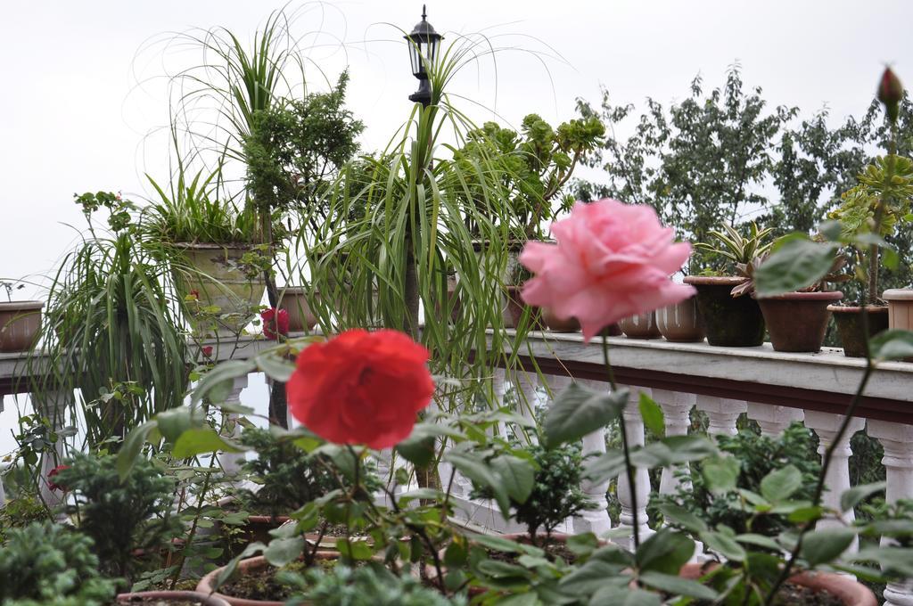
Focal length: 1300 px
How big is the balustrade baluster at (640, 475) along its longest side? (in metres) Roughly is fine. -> 0.6
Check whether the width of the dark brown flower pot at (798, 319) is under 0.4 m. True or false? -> True
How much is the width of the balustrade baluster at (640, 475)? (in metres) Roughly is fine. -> 0.1
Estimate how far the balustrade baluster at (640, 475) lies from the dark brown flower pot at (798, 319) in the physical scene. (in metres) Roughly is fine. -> 0.8
